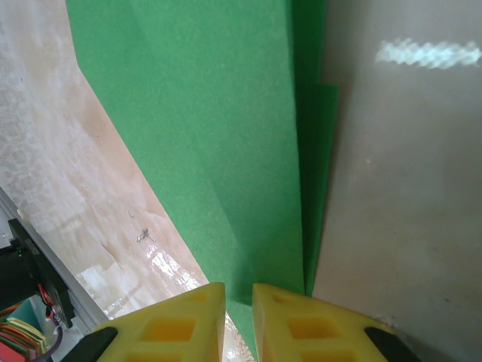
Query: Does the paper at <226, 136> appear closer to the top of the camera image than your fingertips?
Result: yes
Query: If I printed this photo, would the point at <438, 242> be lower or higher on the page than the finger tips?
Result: higher
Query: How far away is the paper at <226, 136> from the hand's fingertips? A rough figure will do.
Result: approximately 2 in
